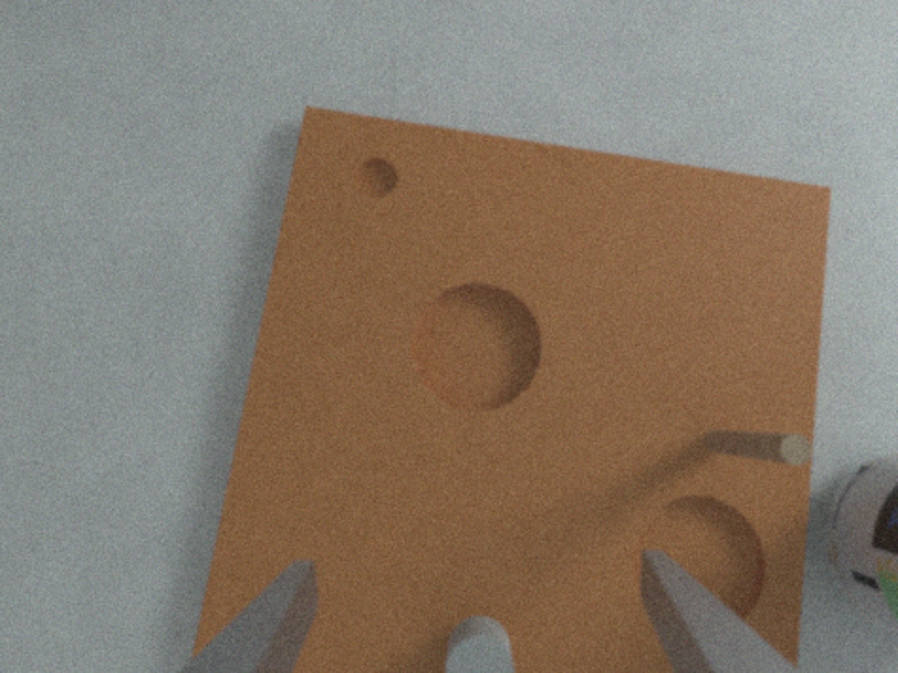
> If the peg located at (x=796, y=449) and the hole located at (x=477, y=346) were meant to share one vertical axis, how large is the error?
9 cm
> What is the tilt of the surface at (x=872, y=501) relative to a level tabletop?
90°
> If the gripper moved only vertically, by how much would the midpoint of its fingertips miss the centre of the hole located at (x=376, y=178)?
13 cm
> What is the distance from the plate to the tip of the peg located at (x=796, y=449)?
5 cm
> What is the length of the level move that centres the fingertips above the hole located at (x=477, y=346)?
6 cm
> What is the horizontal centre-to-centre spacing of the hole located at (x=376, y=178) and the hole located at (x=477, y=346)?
8 cm
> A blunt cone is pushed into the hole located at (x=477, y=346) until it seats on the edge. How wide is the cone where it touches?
5 cm
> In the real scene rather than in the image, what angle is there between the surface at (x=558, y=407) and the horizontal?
0°
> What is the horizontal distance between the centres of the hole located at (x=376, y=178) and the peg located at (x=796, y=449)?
16 cm
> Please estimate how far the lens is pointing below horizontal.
82°
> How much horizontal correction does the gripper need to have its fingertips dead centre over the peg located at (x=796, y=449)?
9 cm
